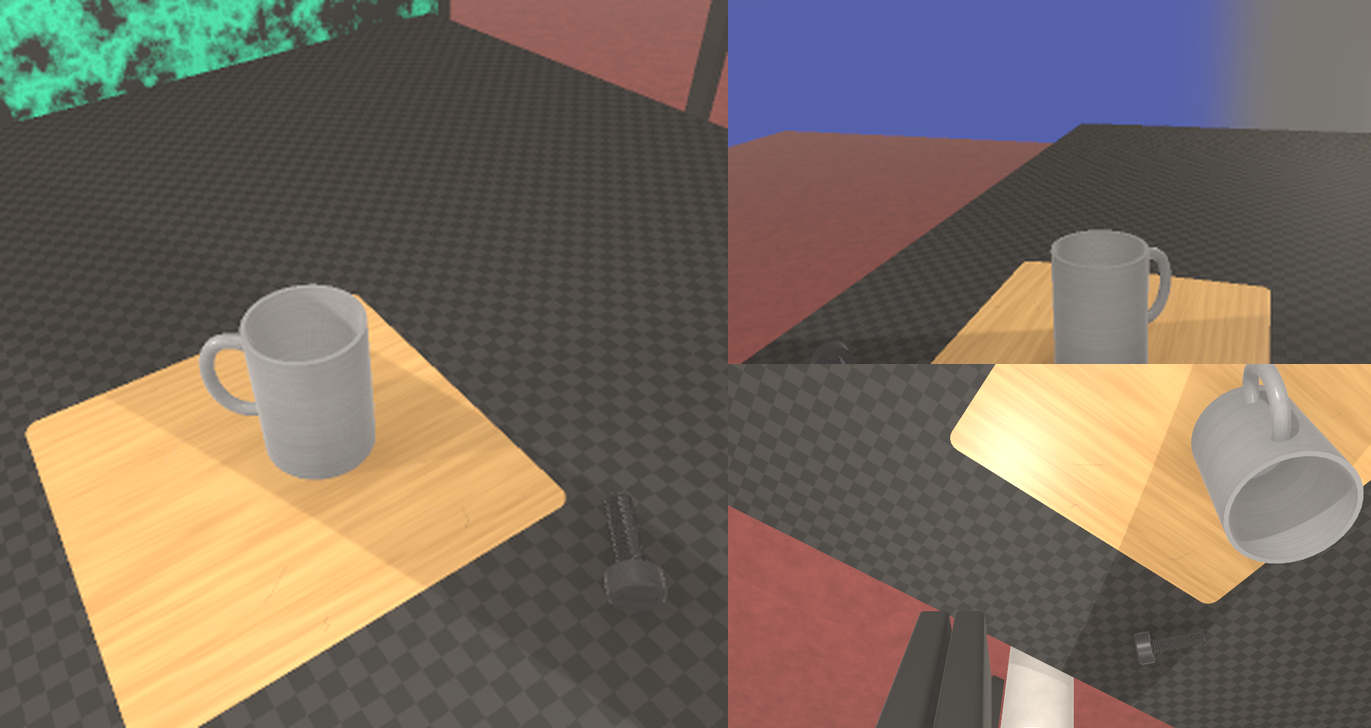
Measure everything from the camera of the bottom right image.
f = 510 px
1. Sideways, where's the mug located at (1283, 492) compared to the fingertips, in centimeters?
right: 18.7
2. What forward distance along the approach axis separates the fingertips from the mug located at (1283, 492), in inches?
9.9
